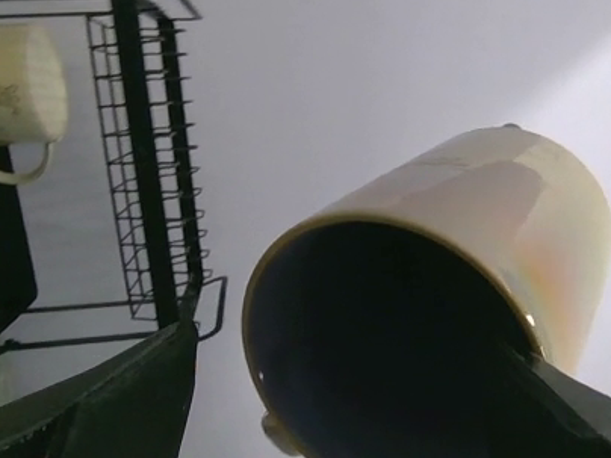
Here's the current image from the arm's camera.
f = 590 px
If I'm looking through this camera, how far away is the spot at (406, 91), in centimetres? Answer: roughly 77.0 cm
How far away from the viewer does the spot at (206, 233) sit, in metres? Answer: roughly 0.765 m
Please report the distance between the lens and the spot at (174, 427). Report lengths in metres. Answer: roughly 0.134 m
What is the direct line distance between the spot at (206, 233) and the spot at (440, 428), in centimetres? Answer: roughly 61.5 cm
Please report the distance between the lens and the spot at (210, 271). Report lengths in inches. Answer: roughly 30.3 in
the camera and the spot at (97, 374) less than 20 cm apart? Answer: yep
